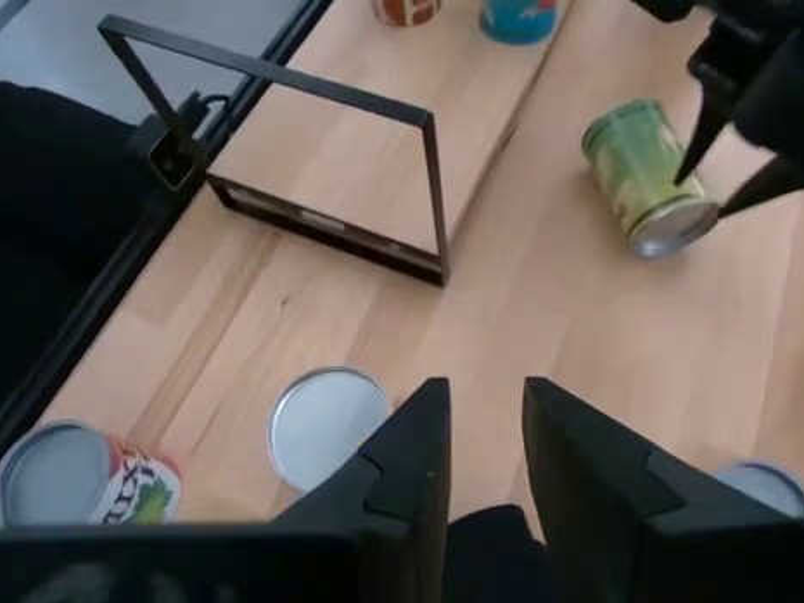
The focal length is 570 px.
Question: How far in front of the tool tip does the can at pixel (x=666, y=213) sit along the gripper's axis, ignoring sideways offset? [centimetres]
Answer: Approximately 28.2 cm

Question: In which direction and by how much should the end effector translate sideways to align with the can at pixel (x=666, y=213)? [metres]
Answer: 0.141 m to the right

